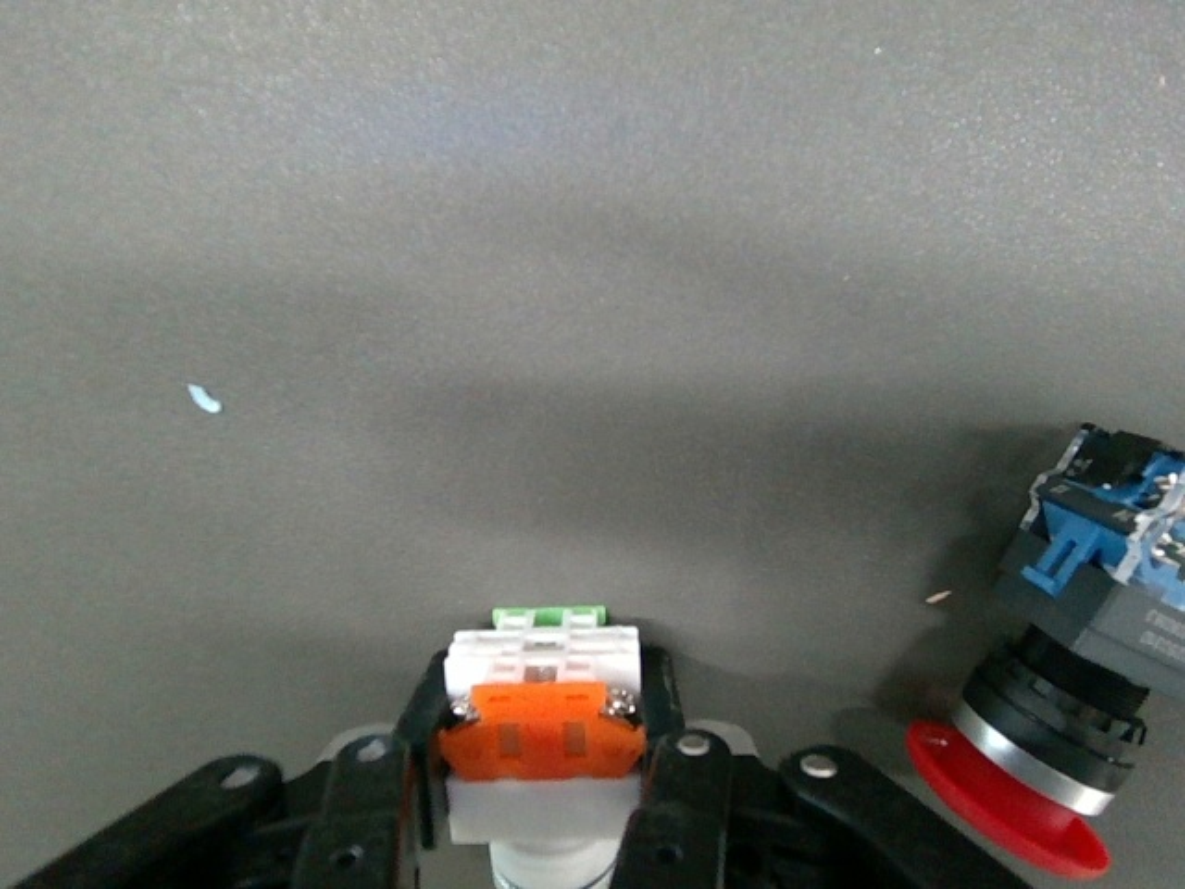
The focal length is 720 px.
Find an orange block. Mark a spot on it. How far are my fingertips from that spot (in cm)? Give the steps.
Where the fingertips would meet: pixel (553, 723), depth ≈ 16.4 cm
Orange block: pixel (537, 730), depth ≈ 12.4 cm
Forward = object depth − fingertip depth = 12.4 − 16.4 = -4.0 cm
Right of the fingertips ≈ 0.0 cm
Down from the fingertips ≈ -1.4 cm
Total distance = √(forward² + right² + down²) = √((-4.0)² + 0.0² + (-1.4)²) = 4.2 cm
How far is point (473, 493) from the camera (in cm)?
14.5
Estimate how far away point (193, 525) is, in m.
0.147
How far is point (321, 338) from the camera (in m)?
0.136
